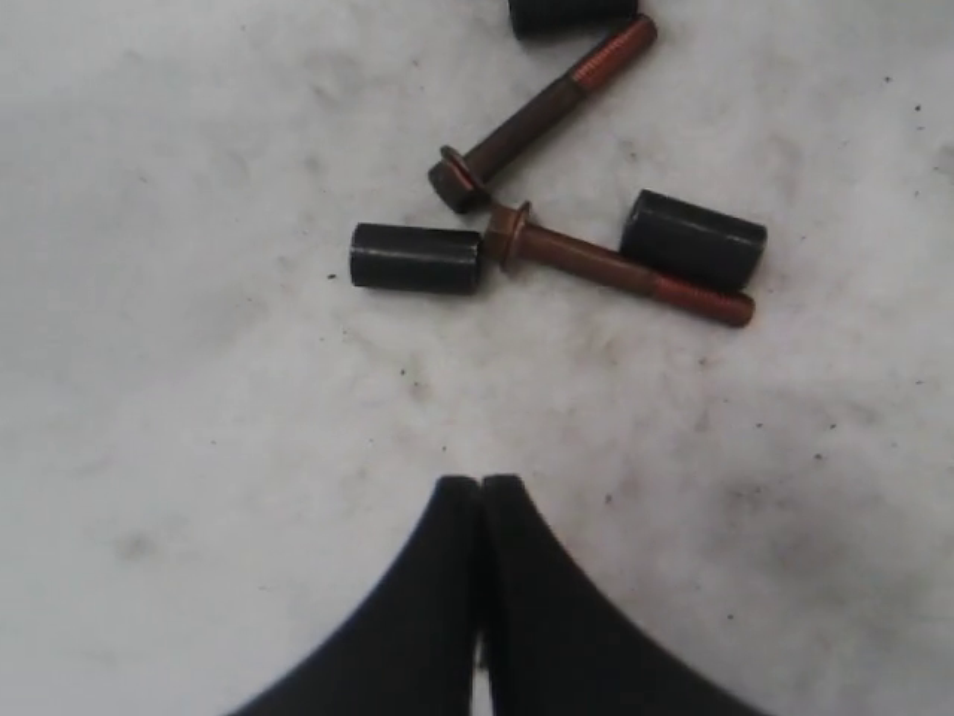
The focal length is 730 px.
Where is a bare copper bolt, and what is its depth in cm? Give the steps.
Position in the image: (462, 178)
Edges: (437, 193), (630, 64)
Apparent size = sqrt((630 - 437)**2 + (193 - 64)**2) = 232 px
Physical size ~ 6.5 cm
Depth = focal length * physical size / apparent size = 730 * 6.5 / 232 = 20.5 cm
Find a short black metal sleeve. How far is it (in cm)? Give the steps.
Position in the image: (392, 257)
Edges: (350, 254), (481, 264)
Apparent size = sqrt((481 - 350)**2 + (264 - 254)**2) = 131 px
Physical size ~ 3.5 cm
Depth = focal length * physical size / apparent size = 730 * 3.5 / 131 = 19.5 cm
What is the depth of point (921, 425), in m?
0.197
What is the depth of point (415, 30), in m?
0.213
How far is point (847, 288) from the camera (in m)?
0.201
